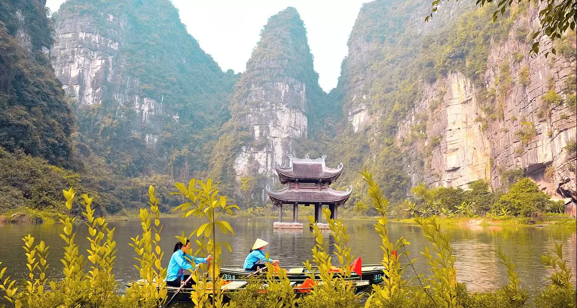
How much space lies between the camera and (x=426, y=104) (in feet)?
224

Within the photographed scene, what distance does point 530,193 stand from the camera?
1302 inches

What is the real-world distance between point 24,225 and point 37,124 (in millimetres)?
14782

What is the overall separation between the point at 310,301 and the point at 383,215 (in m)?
1.20

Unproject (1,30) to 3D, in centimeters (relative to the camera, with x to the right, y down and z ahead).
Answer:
(-2361, -1015, 3228)

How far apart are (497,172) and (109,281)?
1881 inches

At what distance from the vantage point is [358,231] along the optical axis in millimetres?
28938

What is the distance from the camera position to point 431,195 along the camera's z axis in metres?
46.4

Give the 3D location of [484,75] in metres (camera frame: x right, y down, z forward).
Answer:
(26.45, -10.59, 53.06)

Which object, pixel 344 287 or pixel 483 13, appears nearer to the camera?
pixel 344 287

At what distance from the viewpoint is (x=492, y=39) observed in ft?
170

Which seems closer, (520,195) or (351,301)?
(351,301)

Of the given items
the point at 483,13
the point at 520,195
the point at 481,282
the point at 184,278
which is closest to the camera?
the point at 184,278

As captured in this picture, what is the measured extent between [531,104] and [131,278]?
1694 inches

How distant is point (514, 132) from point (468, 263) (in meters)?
36.4

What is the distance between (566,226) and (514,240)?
36.6ft

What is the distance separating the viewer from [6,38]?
1300 inches

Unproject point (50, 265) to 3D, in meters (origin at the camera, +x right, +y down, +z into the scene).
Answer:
(-6.47, 3.03, 10.69)

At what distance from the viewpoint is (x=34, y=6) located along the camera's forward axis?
145ft

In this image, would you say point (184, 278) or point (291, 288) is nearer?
point (291, 288)

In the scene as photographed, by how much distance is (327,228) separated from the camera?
2878 centimetres

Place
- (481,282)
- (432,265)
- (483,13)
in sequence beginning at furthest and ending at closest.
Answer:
1. (483,13)
2. (481,282)
3. (432,265)

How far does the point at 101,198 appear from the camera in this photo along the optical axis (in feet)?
128
